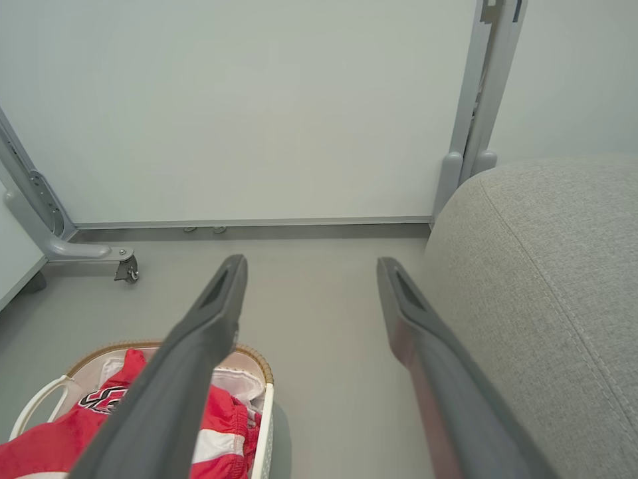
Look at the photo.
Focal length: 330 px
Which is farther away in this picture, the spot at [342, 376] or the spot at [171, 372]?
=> The spot at [342, 376].
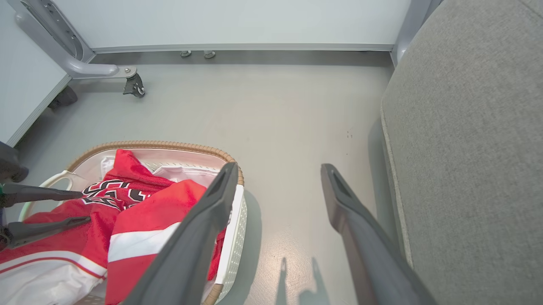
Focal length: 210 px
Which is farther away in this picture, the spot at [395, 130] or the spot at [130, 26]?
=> The spot at [130, 26].
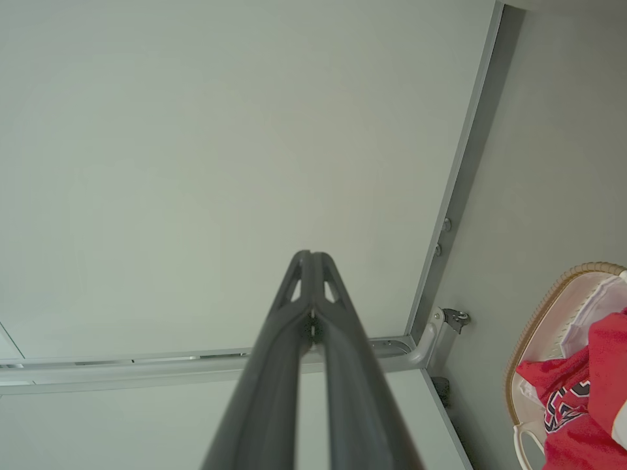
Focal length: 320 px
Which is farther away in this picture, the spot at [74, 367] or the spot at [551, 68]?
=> The spot at [74, 367].
